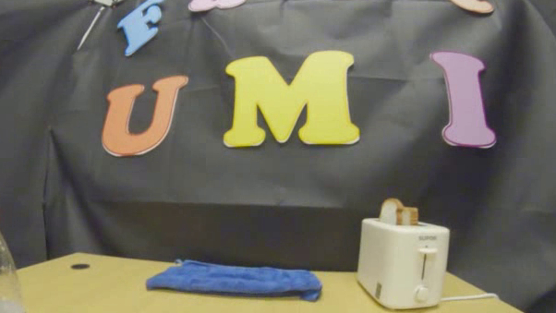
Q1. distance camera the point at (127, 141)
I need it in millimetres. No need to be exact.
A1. 865 millimeters

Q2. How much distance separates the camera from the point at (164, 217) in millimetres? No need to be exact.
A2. 757 millimeters

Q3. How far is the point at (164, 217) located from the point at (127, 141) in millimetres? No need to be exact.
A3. 324 millimeters

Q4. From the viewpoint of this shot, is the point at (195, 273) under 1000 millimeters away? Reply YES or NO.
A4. YES

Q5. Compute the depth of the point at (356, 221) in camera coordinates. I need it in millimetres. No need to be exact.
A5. 664 millimeters

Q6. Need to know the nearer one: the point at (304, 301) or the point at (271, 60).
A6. the point at (304, 301)

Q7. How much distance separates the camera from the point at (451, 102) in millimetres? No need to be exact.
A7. 640 millimeters

